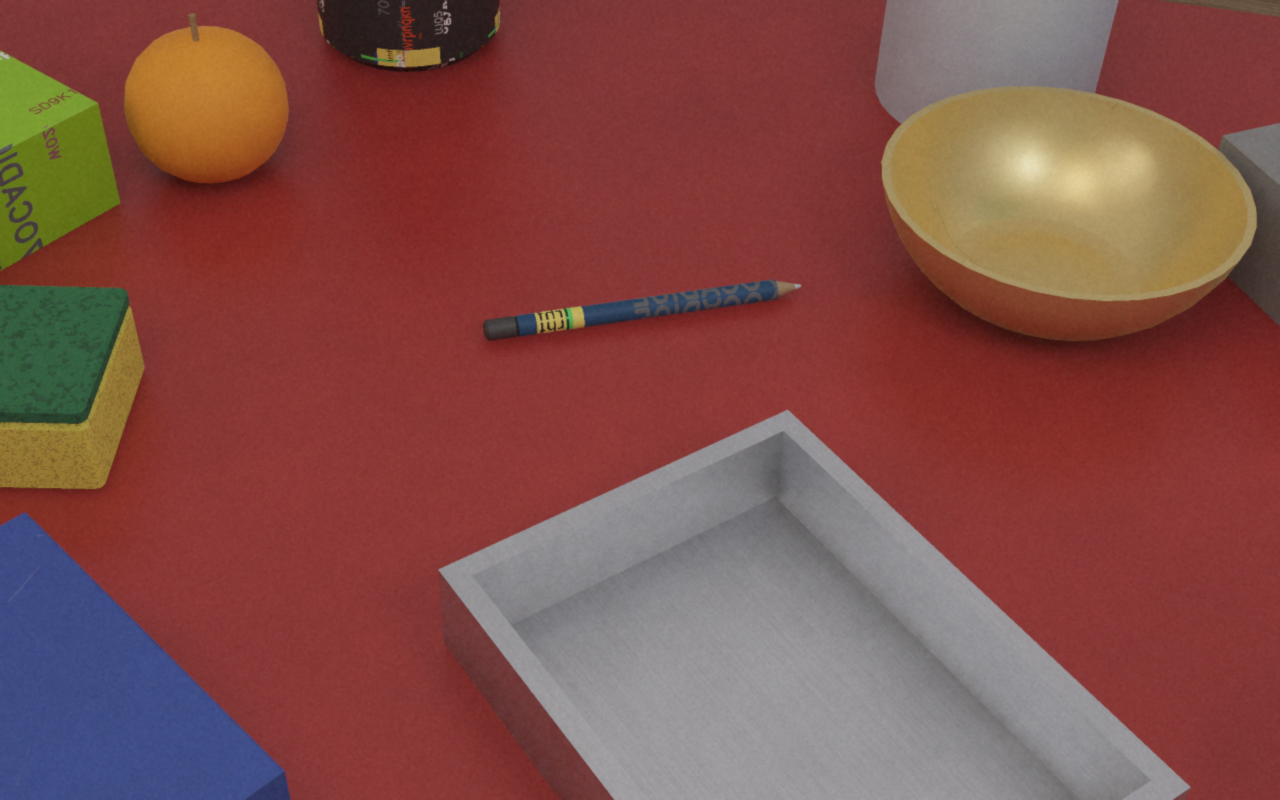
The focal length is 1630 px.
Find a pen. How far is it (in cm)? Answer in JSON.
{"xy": [635, 309], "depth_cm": 57.2}
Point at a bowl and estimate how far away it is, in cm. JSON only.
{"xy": [1064, 210], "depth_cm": 62.1}
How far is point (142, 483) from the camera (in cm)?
51.0
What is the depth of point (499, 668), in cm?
43.2
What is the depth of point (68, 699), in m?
0.385
